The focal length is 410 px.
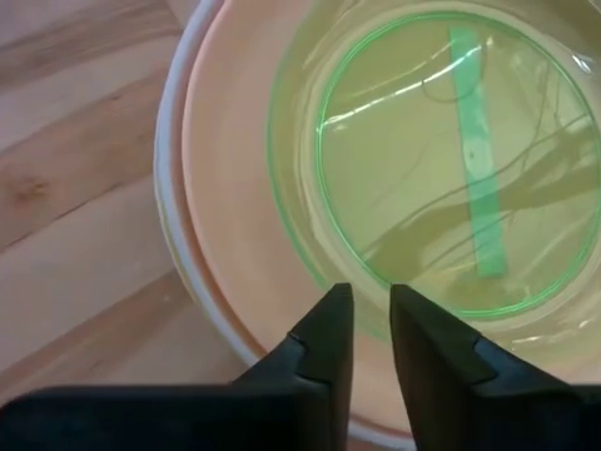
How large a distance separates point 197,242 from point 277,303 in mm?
30

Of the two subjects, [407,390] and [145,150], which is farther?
[145,150]

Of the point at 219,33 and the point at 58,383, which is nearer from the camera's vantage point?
the point at 219,33

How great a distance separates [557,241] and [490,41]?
0.084m

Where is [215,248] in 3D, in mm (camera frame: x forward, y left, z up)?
(121, 24, -7)

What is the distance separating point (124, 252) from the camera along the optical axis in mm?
189

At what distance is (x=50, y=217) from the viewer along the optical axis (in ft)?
0.622

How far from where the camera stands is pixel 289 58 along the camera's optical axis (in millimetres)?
142

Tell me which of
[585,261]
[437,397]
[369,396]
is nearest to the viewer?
[437,397]

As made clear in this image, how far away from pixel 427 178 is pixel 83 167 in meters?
0.153

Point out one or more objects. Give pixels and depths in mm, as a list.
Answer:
- lime-green translucent plate (470, 163): 158 mm

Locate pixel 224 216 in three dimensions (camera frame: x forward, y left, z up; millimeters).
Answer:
(127, 23, 3)

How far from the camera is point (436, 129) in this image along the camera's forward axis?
0.525 feet

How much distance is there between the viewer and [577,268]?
5.68 inches

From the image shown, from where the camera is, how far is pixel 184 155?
0.122m

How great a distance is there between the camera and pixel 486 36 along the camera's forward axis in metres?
0.157

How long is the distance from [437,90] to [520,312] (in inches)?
3.60

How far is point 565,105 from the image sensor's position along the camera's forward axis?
0.156 metres
